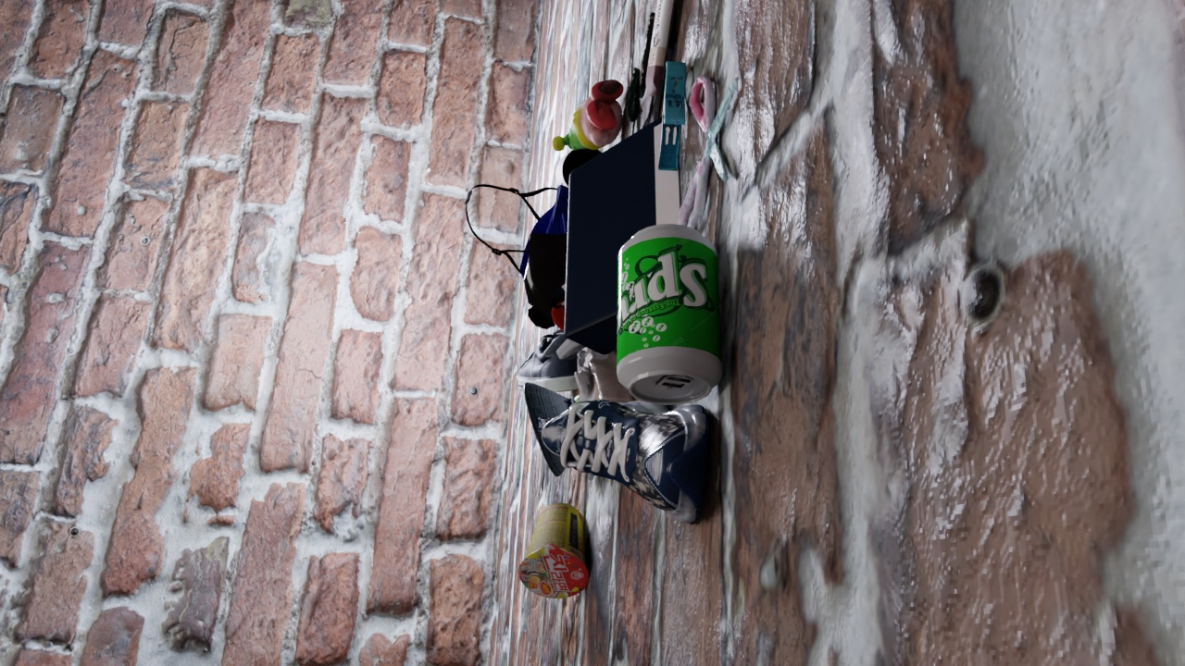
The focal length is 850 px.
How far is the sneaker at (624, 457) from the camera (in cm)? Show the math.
Edges: (534, 428), (710, 428)
Real size parallel to the image plane ~ 16.3 cm
Size in the image = 710 - 534 = 176 px
Depth = focal length * real size / size in the image = 850 * 16.3 / 176 = 78.7 cm
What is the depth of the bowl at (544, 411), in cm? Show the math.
Edges: (561, 394), (552, 472)
Real size parallel to the image plane ~ 10.7 cm
Size in the image = sqrt((561 - 552)**2 + (472 - 394)**2) = 79 px
Depth = focal length * real size / size in the image = 850 * 10.7 / 79 = 115.1 cm
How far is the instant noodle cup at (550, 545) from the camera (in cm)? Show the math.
Edges: (554, 503), (554, 598)
Real size parallel to the image plane ~ 13.9 cm
Size in the image = 598 - 503 = 95 px
Depth = focal length * real size / size in the image = 850 * 13.9 / 95 = 124.4 cm
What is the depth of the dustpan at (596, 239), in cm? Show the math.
Edges: (622, 140), (613, 351)
Real size parallel to the image plane ~ 25.2 cm
Size in the image = sqrt((622 - 613)**2 + (351 - 140)**2) = 211 px
Depth = focal length * real size / size in the image = 850 * 25.2 / 211 = 101.5 cm
